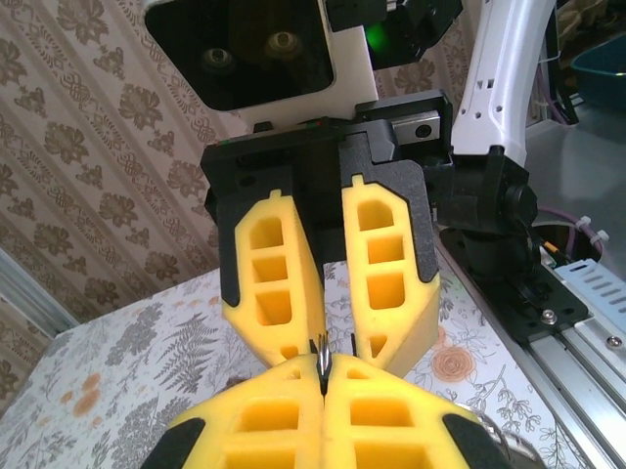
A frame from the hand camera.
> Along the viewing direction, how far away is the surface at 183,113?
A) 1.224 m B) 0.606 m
B
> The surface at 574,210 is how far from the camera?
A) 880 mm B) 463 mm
B
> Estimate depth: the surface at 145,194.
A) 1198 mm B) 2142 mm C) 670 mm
C
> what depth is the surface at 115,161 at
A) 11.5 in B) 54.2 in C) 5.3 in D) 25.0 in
D
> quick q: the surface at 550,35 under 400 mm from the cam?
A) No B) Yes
A
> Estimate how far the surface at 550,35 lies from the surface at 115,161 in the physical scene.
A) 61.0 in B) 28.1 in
B
